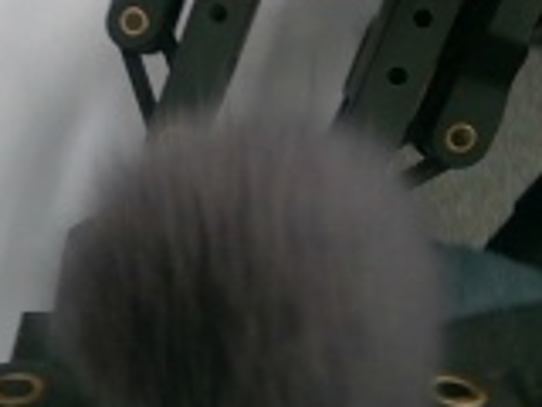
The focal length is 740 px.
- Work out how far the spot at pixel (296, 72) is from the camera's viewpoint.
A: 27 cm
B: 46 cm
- A: 27 cm
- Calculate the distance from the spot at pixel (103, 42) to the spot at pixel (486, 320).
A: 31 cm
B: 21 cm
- B: 21 cm
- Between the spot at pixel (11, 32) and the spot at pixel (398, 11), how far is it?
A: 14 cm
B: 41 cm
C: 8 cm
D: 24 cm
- A: 14 cm
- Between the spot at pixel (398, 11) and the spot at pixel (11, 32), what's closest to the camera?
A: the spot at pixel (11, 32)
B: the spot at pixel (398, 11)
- B: the spot at pixel (398, 11)
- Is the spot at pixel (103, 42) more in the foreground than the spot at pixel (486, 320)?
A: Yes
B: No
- A: Yes
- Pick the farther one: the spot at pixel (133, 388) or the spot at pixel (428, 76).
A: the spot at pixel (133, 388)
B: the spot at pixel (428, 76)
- B: the spot at pixel (428, 76)
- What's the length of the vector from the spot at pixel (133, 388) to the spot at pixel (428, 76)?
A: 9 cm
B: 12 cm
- A: 9 cm
